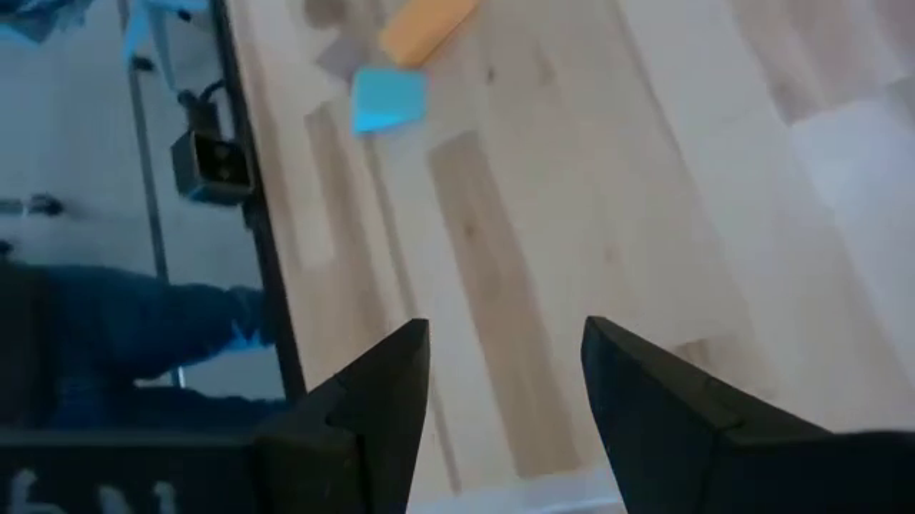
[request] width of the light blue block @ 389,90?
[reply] Roughly 4.6 cm.
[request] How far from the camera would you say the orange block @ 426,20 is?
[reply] Estimated at 28.1 cm.
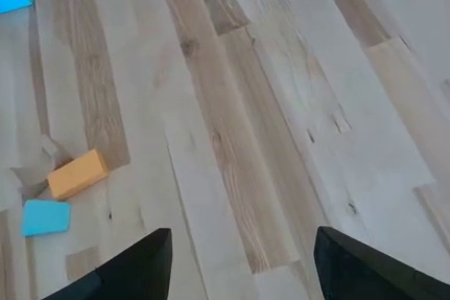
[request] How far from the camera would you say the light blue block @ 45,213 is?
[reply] Estimated at 34.4 cm.
